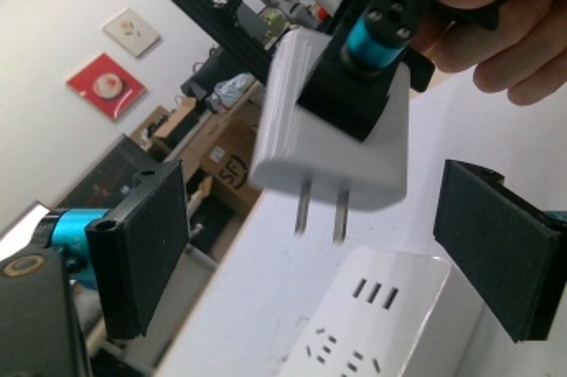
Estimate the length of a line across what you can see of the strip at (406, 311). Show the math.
Actual size ≈ 9.7 cm
Endpoints: (315, 311), (480, 311)
Size in the image = 480 - 315 = 165 px
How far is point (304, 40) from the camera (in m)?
0.114
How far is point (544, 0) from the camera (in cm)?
15.1
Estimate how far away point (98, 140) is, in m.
3.006
